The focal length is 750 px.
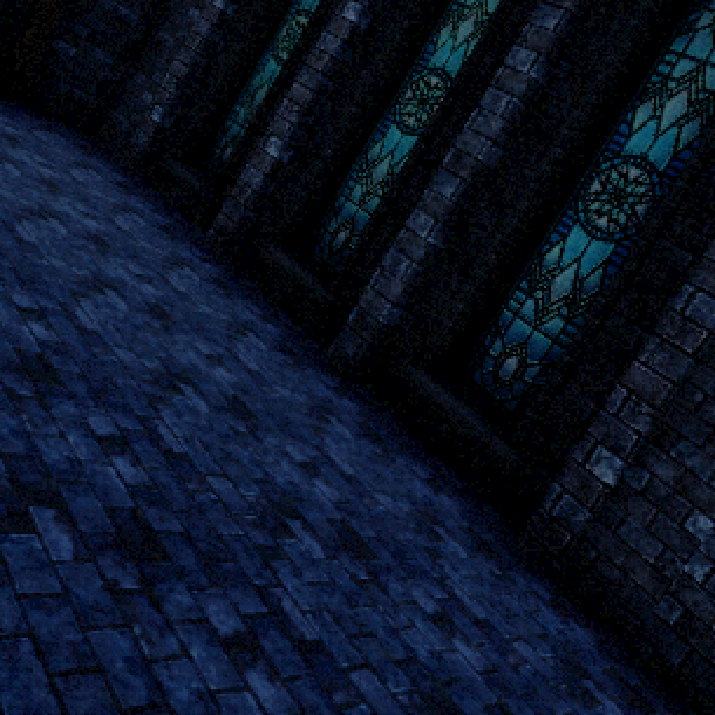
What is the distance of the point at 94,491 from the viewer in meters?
3.86

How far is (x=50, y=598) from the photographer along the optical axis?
3074 millimetres

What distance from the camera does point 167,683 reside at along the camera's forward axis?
9.78 feet

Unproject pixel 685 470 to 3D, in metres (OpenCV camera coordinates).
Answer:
(2.51, 0.85, 5.48)

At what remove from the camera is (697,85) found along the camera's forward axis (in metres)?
6.47

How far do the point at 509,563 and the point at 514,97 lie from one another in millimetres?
4449

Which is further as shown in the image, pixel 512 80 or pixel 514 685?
pixel 512 80

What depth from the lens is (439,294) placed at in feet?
25.2

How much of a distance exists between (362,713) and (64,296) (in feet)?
12.8

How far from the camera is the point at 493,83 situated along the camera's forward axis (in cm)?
745

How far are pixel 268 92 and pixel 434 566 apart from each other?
291 inches

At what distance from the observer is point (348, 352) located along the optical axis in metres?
8.00

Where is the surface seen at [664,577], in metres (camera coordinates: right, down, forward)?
(2.31, 1.64, 5.44)

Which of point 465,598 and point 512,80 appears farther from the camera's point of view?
point 512,80

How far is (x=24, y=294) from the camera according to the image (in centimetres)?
557

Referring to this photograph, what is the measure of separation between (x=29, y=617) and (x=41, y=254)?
4.21 meters

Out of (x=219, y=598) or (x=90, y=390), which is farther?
(x=90, y=390)

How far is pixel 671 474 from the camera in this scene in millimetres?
5548

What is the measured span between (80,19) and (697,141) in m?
9.78

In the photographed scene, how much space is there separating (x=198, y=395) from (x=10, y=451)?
1.85 m

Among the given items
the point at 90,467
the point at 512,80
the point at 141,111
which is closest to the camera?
the point at 90,467

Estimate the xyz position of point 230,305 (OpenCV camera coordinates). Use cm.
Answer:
(-130, -57, 819)

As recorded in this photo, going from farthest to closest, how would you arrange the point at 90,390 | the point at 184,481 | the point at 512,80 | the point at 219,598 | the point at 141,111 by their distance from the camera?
1. the point at 141,111
2. the point at 512,80
3. the point at 90,390
4. the point at 184,481
5. the point at 219,598
